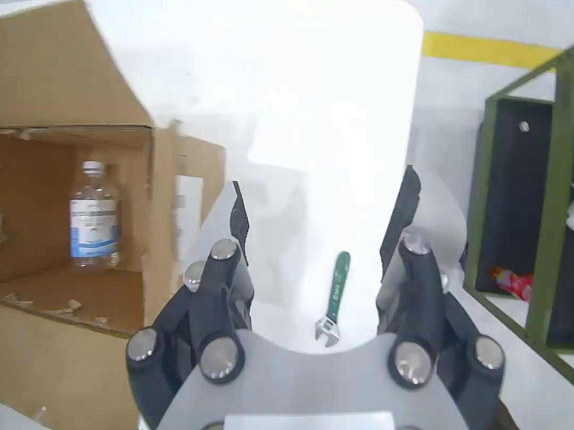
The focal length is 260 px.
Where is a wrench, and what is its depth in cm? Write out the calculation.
Pixel: (333, 297)
Opposite edges: (326, 337), (338, 254)
Size in the image = √((338 - 326)² + (337 - 254)²) = 84 px
Actual size ≈ 13.4 cm
Depth = focal length · actual size / size in the image = 260 · 13.4 / 84 = 41.5 cm
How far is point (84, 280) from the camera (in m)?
0.387
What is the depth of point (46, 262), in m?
0.405
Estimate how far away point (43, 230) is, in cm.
40.1
